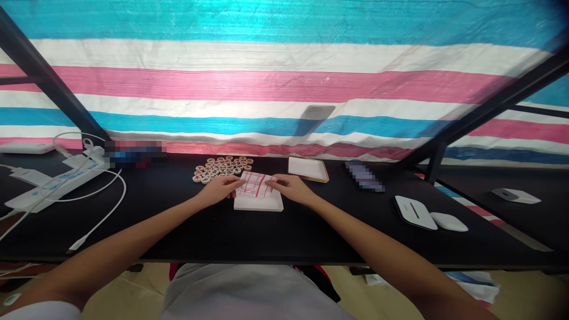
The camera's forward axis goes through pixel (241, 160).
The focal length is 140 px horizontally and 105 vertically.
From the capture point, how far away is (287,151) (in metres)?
0.526

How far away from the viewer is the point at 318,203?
11.77 inches

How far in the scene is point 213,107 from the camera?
352mm

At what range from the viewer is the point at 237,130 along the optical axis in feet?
1.385

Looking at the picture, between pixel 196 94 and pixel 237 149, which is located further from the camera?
pixel 237 149

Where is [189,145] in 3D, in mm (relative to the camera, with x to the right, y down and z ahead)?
(-189, -73, 516)

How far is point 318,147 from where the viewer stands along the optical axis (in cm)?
49.2

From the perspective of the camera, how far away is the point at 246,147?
0.508 m

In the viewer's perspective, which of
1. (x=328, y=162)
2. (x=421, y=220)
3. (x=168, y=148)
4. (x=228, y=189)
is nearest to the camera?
(x=228, y=189)

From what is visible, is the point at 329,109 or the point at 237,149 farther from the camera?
the point at 237,149

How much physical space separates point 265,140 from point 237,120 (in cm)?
12.5

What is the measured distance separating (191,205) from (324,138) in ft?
1.534

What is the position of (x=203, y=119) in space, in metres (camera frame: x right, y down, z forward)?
(-0.105, -0.151, 0.394)

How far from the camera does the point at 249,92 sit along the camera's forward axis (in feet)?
1.054

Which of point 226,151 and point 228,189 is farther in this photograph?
point 226,151

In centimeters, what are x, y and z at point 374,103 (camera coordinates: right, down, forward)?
(34.2, -19.5, 36.3)

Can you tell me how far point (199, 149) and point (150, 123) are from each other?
7.20 inches

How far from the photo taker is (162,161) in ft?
1.701

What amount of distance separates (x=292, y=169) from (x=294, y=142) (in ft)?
0.383

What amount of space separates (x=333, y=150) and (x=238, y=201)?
1.437 feet

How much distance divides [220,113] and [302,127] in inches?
9.15

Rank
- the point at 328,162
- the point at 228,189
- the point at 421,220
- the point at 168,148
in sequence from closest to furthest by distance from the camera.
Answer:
the point at 228,189, the point at 421,220, the point at 168,148, the point at 328,162

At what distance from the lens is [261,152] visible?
531mm
